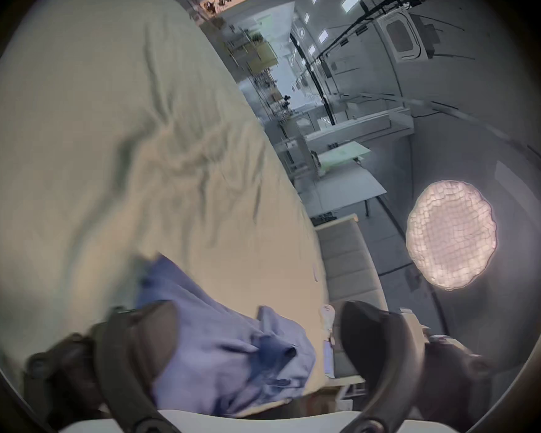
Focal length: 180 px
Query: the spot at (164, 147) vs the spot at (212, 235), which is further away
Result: spot at (212, 235)
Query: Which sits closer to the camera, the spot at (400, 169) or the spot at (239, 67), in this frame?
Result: spot at (239, 67)
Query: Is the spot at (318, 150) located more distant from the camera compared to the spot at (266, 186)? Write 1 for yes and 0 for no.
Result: 1
